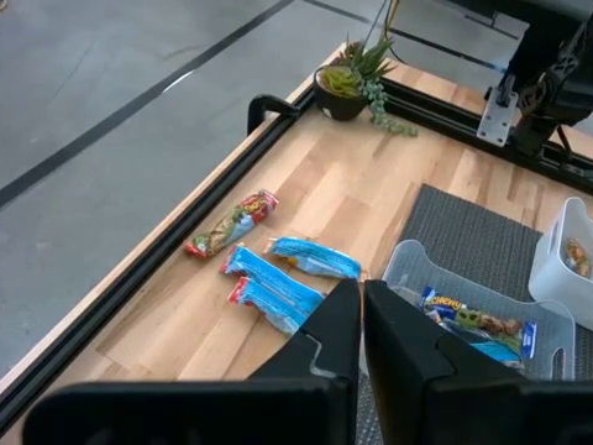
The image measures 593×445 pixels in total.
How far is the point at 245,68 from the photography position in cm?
227.0

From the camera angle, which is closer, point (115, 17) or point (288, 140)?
point (288, 140)

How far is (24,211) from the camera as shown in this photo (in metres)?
1.545

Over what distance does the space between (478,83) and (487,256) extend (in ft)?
7.577

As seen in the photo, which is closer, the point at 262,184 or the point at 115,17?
the point at 262,184

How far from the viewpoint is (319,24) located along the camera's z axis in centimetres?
269.0

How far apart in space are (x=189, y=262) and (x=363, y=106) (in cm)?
38.3

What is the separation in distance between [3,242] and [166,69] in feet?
3.936

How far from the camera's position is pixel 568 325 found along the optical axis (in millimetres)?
385

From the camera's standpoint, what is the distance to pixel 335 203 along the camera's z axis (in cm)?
56.4

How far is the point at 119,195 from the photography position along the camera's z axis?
5.322 feet

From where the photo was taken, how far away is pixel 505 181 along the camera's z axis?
628 millimetres

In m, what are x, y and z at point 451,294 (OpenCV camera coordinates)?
(0.179, 0.084, 0.450)

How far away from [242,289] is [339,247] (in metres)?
0.144

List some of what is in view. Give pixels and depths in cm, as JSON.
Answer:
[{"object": "loose bars", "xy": [284, 297], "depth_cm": 44.3}]

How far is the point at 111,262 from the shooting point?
56.20 inches

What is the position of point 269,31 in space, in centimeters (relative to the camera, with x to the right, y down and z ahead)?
(-16.5, -121.2, 256.0)

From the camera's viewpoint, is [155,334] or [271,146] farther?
[271,146]
